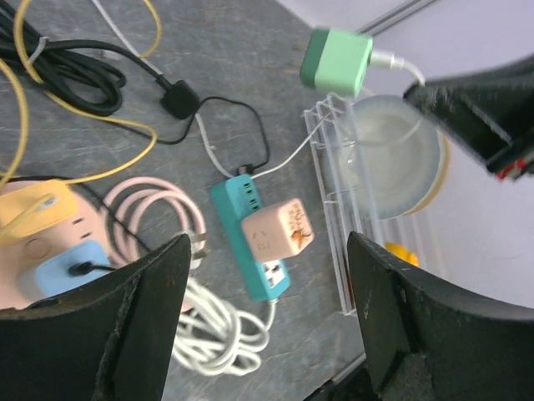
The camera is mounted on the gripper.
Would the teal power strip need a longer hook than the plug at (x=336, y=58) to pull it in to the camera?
yes
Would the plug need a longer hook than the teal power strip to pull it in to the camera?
no
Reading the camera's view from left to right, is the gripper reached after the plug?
no
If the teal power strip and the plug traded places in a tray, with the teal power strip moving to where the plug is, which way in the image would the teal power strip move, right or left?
right
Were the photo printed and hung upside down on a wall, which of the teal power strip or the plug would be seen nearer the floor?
the plug
